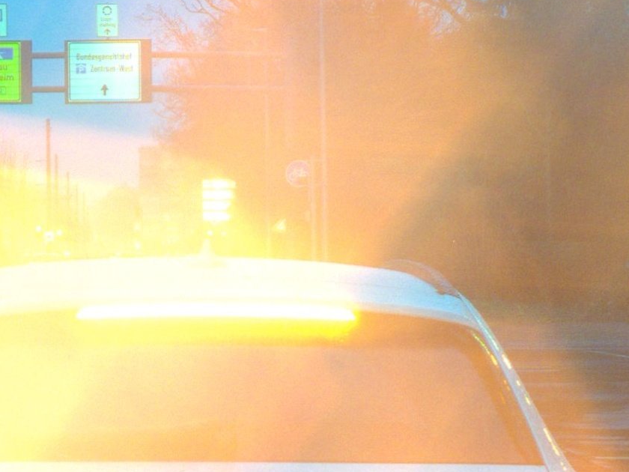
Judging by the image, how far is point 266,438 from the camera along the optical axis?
4902 millimetres

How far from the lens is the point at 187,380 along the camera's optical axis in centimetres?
492

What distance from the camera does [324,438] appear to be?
4.90 meters

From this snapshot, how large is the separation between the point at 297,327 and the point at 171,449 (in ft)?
1.43

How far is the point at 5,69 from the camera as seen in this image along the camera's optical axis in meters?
68.9

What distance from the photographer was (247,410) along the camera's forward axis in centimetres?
491

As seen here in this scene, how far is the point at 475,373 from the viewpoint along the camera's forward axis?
197 inches

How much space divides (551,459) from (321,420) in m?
0.45

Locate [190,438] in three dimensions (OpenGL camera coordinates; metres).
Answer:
(-0.24, -0.38, -4.89)

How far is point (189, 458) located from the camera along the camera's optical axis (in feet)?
16.0

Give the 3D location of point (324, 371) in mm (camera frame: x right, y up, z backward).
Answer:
(19, -260, -4927)

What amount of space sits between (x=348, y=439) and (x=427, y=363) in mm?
208

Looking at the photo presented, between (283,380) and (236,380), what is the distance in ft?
0.30

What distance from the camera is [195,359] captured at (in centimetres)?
490

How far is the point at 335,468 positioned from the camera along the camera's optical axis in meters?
4.93

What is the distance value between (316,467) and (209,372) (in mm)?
275

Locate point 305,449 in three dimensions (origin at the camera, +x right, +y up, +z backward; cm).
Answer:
(-2, -40, -489)

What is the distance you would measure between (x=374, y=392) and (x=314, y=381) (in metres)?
0.12
